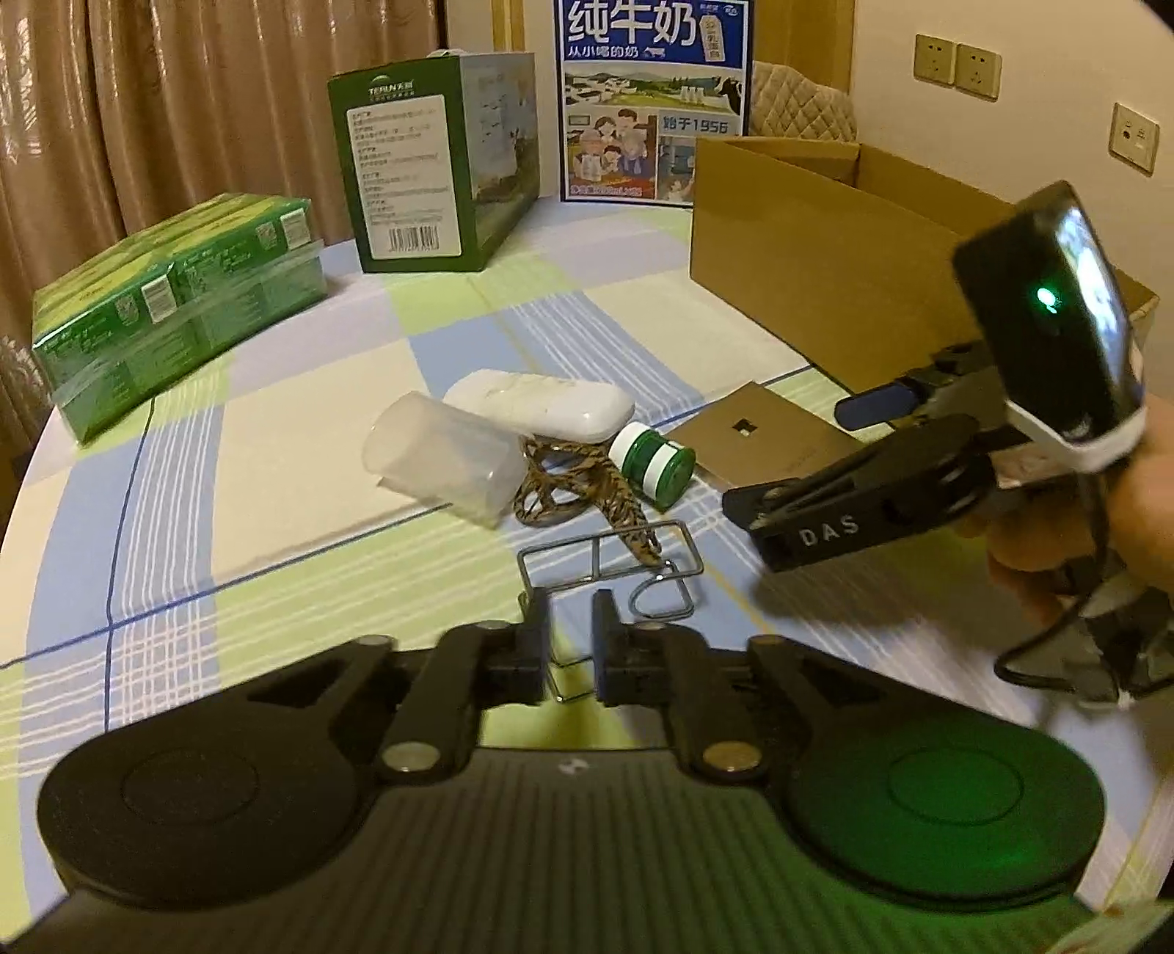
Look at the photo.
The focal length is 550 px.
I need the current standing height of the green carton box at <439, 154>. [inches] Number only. 7.4
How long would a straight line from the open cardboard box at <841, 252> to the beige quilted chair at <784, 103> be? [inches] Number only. 23.2
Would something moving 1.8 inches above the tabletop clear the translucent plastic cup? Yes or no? Yes.
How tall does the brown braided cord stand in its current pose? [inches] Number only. 0.8
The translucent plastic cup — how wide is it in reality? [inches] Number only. 2.0
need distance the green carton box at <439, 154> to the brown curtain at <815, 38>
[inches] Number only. 29.8
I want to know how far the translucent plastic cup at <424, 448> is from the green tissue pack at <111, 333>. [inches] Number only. 11.2
